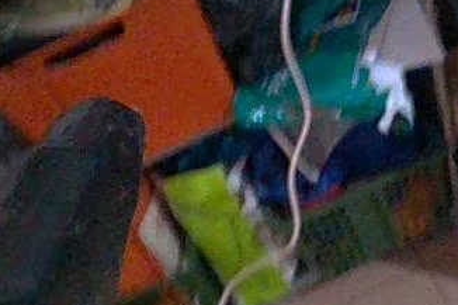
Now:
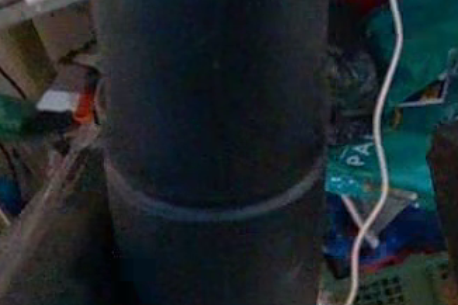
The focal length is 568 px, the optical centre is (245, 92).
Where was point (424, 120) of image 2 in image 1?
[340, 38]
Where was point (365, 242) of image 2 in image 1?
[303, 175]
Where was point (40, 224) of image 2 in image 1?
on the gripper
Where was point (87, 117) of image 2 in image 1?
out of view
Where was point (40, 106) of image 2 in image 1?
out of view
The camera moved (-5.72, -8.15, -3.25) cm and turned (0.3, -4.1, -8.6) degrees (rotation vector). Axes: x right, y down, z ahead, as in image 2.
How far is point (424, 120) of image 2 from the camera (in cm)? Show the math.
Match in image 1: (340, 38)
Lens distortion: small
Corrected for the turn = (340, 38) rotated by (-0.3, 4.1, 8.6) degrees = (389, 58)
Disparity in y = 58 − 120 = -62 px
Pixels from centre = 58 − 92 = -34 px
Depth = (focal length × move down − pixels from centre × move ahead) / disparity = (568 × (-8.15) − (-34) × (-3.25)) / (-62) = (-4629.2 − 110.5) / (-62) = -4739.7 / (-62) = 76.4 cm
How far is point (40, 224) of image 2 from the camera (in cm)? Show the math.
Match in image 1: it moves with the camera, so can't triangulate
Depth ≈ 6.5 cm
